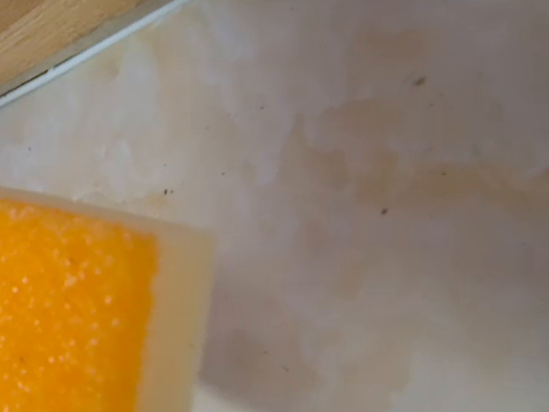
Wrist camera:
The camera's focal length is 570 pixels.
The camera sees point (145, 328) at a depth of 7.5 centimetres.
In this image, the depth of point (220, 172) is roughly 19.6 centimetres.
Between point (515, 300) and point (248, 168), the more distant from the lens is point (248, 168).
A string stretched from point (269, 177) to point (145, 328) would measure 11.4 centimetres.
